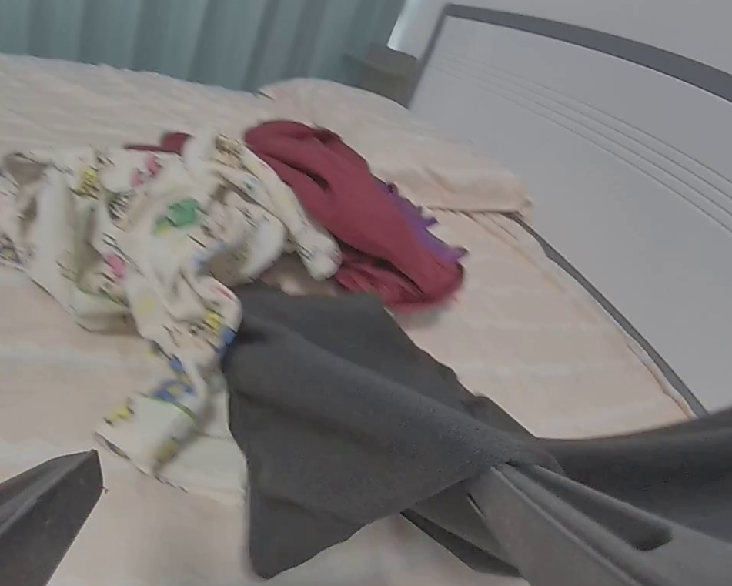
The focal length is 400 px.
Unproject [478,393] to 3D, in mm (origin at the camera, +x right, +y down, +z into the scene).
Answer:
(112, 99, 395)

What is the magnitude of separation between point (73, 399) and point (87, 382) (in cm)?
1.6

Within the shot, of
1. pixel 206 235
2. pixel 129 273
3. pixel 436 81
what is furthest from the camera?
pixel 436 81

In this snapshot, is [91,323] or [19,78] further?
[19,78]

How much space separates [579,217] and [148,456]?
0.798 m

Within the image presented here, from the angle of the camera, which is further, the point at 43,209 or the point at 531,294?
the point at 531,294

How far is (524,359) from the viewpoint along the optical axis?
1.587ft

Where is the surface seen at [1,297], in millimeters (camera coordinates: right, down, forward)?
(-276, 9, 227)

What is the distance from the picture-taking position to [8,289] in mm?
234

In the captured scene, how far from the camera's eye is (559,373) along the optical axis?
489 millimetres

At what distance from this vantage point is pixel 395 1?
1.342 m

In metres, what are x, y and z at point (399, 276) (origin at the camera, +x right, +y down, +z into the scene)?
(0.034, -0.016, 0.409)

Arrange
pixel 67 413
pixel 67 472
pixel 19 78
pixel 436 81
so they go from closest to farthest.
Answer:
pixel 67 472 → pixel 67 413 → pixel 19 78 → pixel 436 81

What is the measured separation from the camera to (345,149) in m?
0.511

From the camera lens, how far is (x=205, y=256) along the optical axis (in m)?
0.248

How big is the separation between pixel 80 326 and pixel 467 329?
0.408 meters

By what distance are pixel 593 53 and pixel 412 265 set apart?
0.692m

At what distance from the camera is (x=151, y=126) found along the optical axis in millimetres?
589

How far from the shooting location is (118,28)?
1004 millimetres

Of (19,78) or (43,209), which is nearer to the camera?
(43,209)

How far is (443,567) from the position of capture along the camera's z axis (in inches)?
9.25

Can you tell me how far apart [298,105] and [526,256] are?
2.195 ft

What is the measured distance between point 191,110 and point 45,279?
62.3 cm
